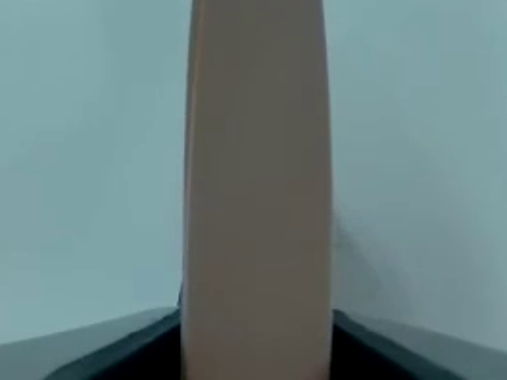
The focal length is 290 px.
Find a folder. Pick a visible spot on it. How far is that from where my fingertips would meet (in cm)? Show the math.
Where the fingertips would meet: pixel (240, 311), depth: about 10.7 cm
Folder: pixel (258, 246), depth: about 7.3 cm
Ahead = object depth - fingertip depth = 7.3 - 10.7 = -3.4 cm
Right of the fingertips: about 0.7 cm
Down from the fingertips: about -3.5 cm
Distance = sqrt(ahead^2 + right^2 + down^2) = sqrt((-3.4)^2 + 0.7^2 + (-3.5)^2) = 4.9 cm
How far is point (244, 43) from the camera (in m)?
0.081
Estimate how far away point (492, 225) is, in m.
0.294
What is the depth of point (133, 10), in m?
0.333
